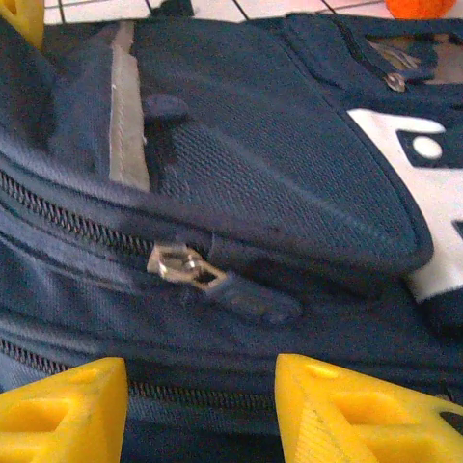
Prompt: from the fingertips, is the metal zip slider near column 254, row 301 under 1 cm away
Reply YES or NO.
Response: NO

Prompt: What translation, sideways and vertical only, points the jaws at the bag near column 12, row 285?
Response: Move 5.3 cm left and 1.2 cm up.

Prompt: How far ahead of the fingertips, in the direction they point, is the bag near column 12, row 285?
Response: 2.2 cm in the pointing direction.

